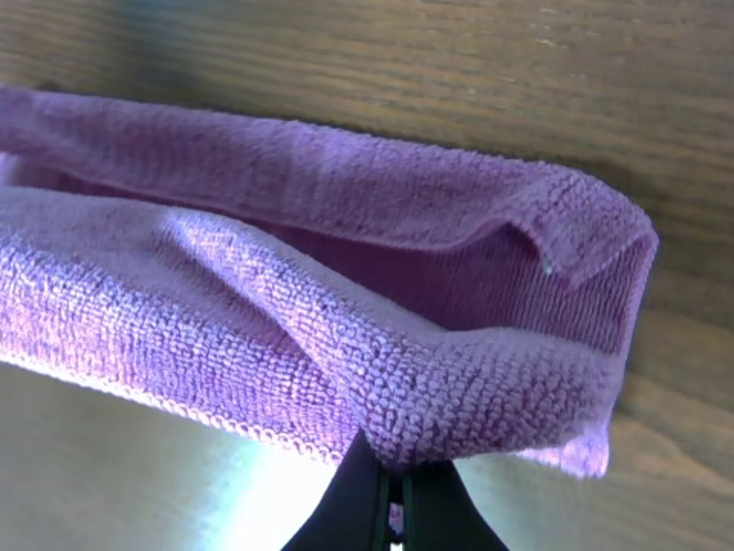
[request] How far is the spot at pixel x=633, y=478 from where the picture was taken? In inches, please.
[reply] 6.3 in
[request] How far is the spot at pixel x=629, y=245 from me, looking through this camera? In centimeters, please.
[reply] 15.9 cm
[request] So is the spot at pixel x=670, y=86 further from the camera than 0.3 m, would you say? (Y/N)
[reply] N
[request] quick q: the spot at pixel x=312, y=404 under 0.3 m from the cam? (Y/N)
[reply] Y
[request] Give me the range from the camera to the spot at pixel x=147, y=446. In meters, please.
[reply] 0.221 m
